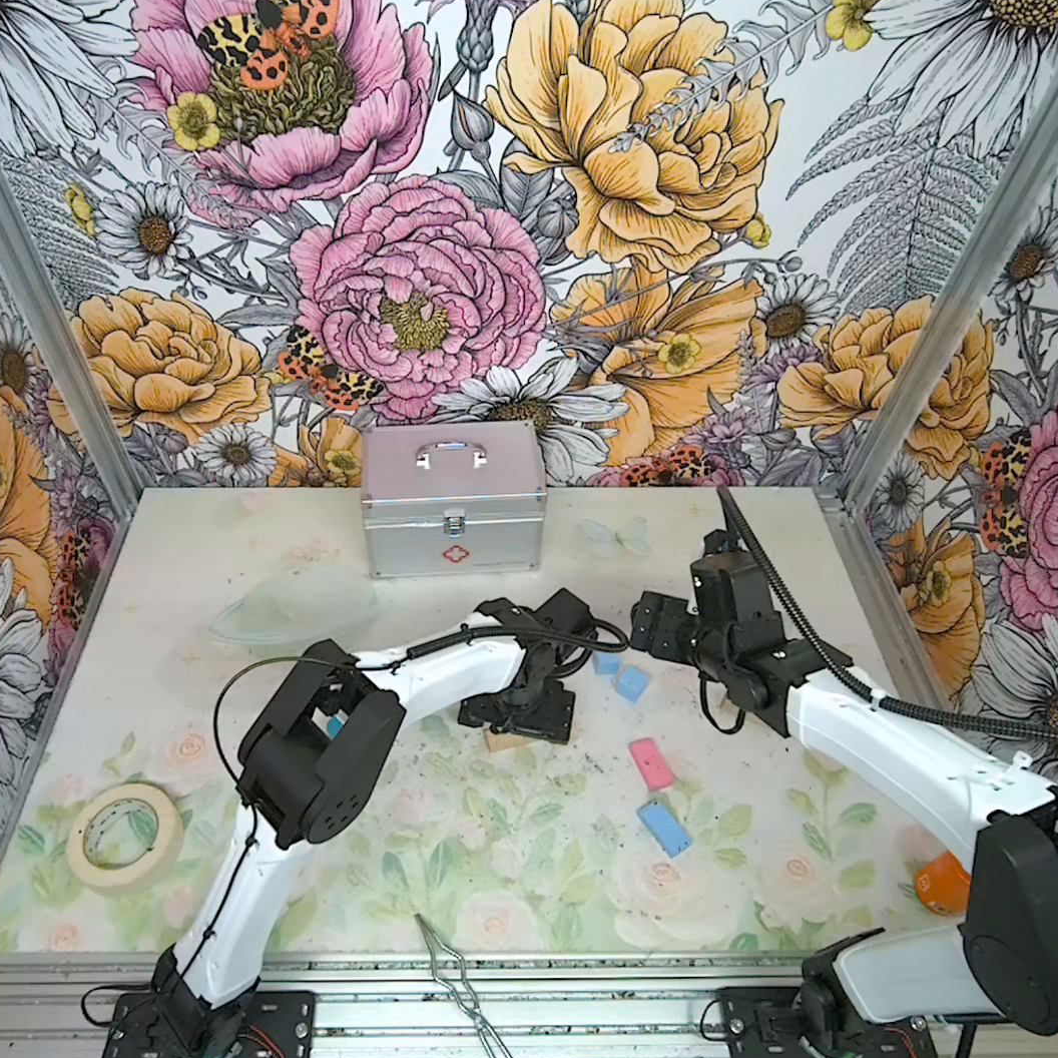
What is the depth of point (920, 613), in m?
1.12
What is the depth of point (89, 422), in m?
1.11
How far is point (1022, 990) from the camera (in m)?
0.45
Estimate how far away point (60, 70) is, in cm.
80.1
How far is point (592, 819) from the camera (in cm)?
89.8
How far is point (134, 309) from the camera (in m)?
1.01
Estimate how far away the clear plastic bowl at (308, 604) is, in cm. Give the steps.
True span ≈ 23.6 cm
Opposite edges: (225, 604), (390, 604)
Span in the image = 390 - 225 = 165 px
Focal length ≈ 760 px
Distance from the camera = focal length × true span / span in the image = 760 × 23.6 / 165 = 108.7 cm
